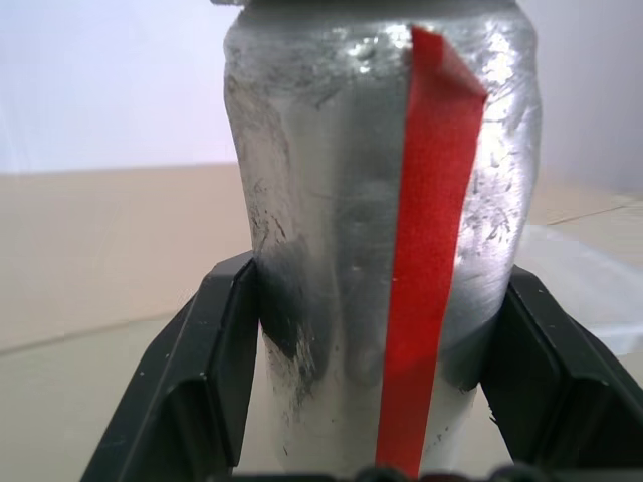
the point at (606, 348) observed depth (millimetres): 63
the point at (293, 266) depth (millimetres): 68
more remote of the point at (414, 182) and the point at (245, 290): point at (245, 290)
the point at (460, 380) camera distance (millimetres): 75
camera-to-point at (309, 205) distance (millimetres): 60
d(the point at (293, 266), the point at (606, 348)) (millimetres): 53
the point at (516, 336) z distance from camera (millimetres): 69
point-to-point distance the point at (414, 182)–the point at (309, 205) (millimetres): 16
